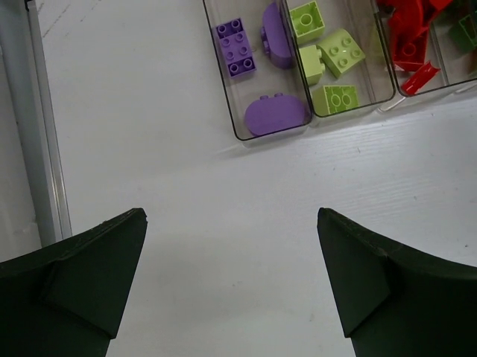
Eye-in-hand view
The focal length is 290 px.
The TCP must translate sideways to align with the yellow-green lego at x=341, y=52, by 0.114 m to the right.
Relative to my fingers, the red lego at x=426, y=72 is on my right.
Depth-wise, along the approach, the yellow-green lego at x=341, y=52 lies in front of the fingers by 0.221 m.
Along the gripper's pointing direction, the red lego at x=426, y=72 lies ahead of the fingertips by 0.197 m.
